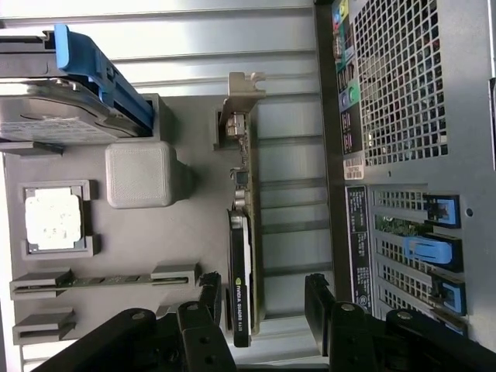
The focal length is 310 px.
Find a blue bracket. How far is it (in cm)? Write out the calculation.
Position in the image: (431, 251)
Edge pixels: (403, 244), (452, 255)
Apparent size = √((452 − 403)² + (255 − 244)²) = 50 px
True size ≈ 2.5 cm
Distance from the camera = focal length × true size ÷ apparent size = 310 × 2.5 ÷ 50 = 15.5 cm
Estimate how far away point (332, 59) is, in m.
0.265
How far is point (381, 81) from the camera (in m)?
0.197
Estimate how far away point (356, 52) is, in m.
0.228
